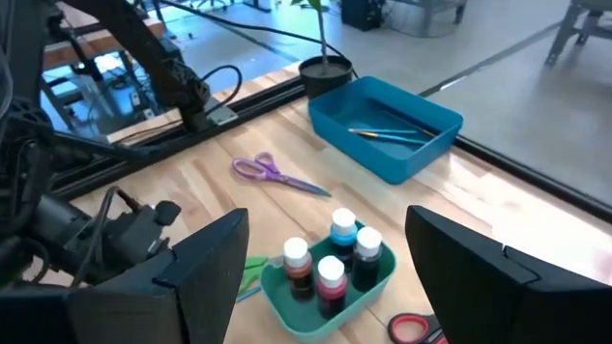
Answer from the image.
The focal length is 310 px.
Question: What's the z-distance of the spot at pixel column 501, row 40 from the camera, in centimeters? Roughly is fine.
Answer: 302

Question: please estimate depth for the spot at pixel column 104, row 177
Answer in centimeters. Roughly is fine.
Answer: 60

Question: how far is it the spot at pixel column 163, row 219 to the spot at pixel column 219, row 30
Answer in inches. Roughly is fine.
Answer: 162

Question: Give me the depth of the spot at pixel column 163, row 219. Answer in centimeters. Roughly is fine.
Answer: 38

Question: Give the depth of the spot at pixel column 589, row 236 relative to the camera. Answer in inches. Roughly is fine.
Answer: 17

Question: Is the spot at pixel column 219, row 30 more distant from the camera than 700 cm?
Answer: no

